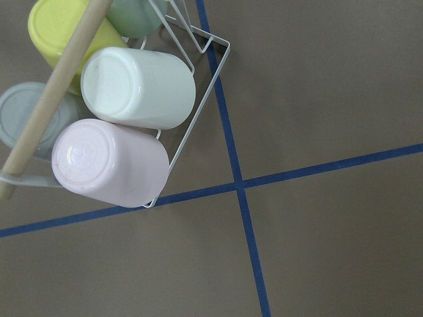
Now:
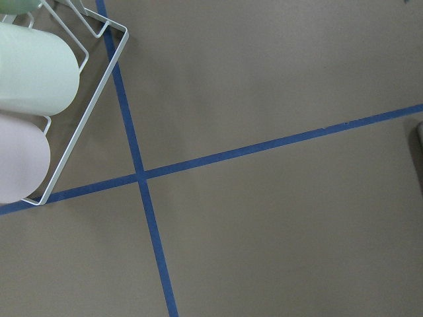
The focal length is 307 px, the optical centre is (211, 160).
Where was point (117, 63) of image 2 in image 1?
[219, 76]
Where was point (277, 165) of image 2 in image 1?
[380, 179]
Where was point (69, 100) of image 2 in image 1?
[186, 116]
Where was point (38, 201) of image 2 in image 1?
[149, 205]
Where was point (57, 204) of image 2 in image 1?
[163, 207]
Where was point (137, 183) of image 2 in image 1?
[235, 191]
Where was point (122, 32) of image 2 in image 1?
[224, 46]
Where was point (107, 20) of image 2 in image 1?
[211, 35]
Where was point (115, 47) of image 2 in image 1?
[217, 61]
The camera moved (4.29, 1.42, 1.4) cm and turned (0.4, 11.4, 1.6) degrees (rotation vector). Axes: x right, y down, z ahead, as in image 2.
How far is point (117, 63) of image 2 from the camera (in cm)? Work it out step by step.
Same point in image 1: (219, 76)
Lens distortion: small
Without the rotation = (219, 76) rotated by (-0.4, -11.4, -1.6) degrees = (155, 78)
Disparity in x = 155 - 117 = 38 px
Pixels from centre = 155 - 211 = -56 px
Depth = (focal length * move right - pixels from centre * move ahead) / disparity = (307 * 4.29 - (-56) * 1.4) / 38 = (1317.03 - (-78.4)) / 38 = 1395.43 / 38 = 36.7 cm
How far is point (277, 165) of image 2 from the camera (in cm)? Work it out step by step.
Same point in image 1: (380, 179)
Lens distortion: small
Without the rotation = (380, 179) rotated by (-0.4, -11.4, -1.6) degrees = (308, 176)
Disparity in x = 308 - 277 = 31 px
Pixels from centre = 308 - 211 = 97 px
Depth = (focal length * move right - pixels from centre * move ahead) / disparity = (307 * 4.29 - 97 * 1.4) / 31 = (1317.03 - 135.8) / 31 = 1181.23 / 31 = 38.1 cm
